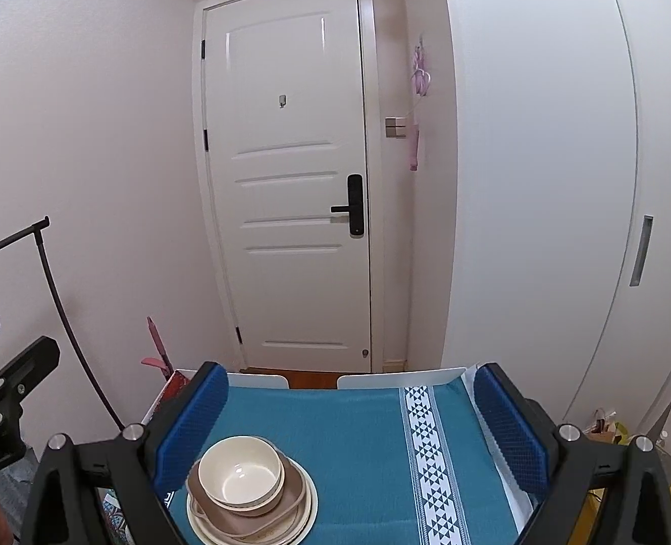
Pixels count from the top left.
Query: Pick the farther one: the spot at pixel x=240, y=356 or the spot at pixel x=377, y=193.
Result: spot at pixel x=240, y=356
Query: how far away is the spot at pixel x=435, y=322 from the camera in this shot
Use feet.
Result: 2.5
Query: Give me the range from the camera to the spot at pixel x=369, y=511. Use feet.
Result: 1.0
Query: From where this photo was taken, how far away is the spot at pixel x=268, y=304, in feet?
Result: 4.8
